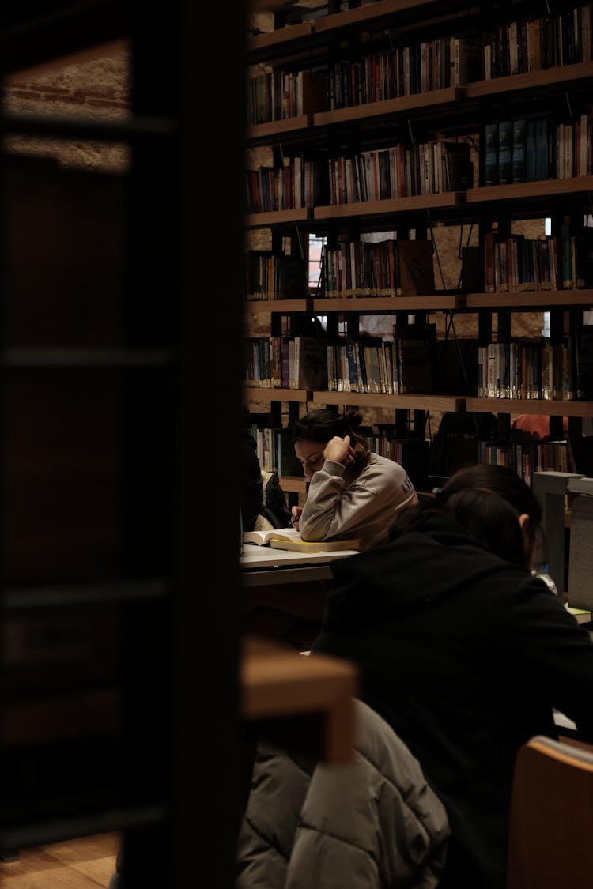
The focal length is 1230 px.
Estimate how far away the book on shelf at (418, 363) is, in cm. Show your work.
Endpoints: (418, 324), (418, 394)
Actual span ≈ 33.7 cm
Apparent span = 394 - 324 = 70 px
Distance from the camera = focal length · actual span / apparent span = 1230 · 33.7 / 70 = 592.2 cm
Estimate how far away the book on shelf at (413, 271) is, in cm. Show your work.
Endpoints: (414, 240), (417, 296)
Actual span ≈ 26.7 cm
Apparent span = √((417 - 414)² + (296 - 240)²) = 56 px
Distance from the camera = focal length · actual span / apparent span = 1230 · 26.7 / 56 = 586.4 cm
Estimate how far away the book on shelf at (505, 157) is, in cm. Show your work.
Endpoints: (505, 122), (505, 184)
Actual span ≈ 27.0 cm
Apparent span = 184 - 122 = 62 px
Distance from the camera = focal length · actual span / apparent span = 1230 · 27.0 / 62 = 535.6 cm
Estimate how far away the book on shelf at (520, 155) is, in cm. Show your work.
Endpoints: (520, 119), (518, 182)
Actual span ≈ 26.9 cm
Apparent span = √((520 - 518)² + (182 - 119)²) = 63 px
Distance from the camera = focal length · actual span / apparent span = 1230 · 26.9 / 63 = 525.2 cm
